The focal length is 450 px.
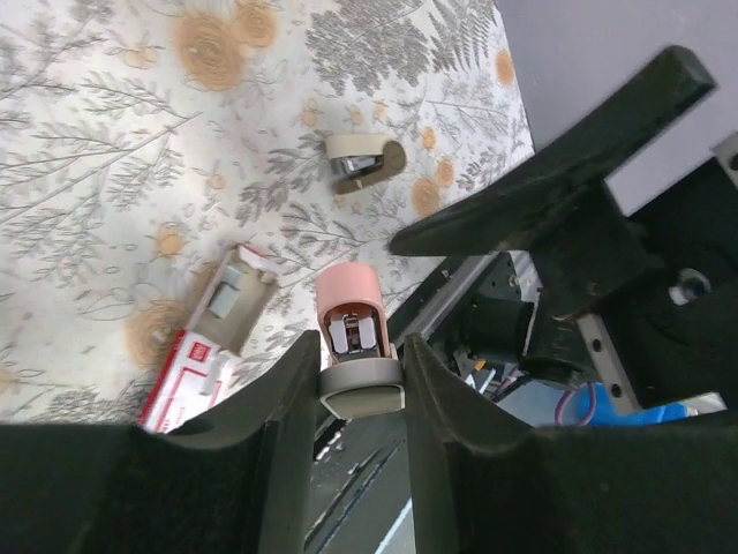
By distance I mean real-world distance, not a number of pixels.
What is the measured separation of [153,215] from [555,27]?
519 millimetres

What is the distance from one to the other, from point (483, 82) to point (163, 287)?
399 millimetres

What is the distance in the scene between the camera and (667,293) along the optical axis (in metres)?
0.174

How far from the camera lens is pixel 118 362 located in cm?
24.1

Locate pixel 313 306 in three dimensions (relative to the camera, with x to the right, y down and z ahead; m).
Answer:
(-0.044, 0.017, 0.334)

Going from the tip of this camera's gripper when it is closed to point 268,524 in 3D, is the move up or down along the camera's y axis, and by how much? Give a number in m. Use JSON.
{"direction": "down", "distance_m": 0.017}

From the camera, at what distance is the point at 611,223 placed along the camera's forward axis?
179mm

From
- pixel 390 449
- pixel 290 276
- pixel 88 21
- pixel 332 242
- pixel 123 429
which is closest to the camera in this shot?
pixel 123 429

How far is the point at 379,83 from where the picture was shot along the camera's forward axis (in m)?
0.373

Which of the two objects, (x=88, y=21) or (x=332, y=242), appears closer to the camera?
(x=88, y=21)

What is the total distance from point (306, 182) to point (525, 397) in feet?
1.382

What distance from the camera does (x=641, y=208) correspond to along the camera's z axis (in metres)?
0.181

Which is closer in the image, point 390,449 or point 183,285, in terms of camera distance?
point 183,285

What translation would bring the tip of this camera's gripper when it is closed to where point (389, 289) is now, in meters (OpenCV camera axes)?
(0.019, -0.013, 0.243)

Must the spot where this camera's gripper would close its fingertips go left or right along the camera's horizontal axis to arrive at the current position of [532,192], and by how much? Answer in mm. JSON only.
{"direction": "right", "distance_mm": 65}

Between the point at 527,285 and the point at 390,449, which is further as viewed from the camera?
the point at 527,285

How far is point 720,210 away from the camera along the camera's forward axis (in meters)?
0.158

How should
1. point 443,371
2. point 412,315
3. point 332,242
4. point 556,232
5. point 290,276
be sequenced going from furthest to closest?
1. point 412,315
2. point 332,242
3. point 290,276
4. point 556,232
5. point 443,371

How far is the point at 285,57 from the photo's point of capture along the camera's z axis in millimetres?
307

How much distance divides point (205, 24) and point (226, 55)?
0.020 m

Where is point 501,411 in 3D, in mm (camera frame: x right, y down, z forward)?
(24, 24, 83)

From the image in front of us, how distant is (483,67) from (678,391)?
417 mm

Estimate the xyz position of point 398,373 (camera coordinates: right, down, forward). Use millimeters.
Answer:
(8, 27, 133)

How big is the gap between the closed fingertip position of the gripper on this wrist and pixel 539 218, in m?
0.097

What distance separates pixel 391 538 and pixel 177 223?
1.078 ft

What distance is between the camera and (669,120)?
0.492 ft

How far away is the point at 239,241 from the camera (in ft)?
0.949
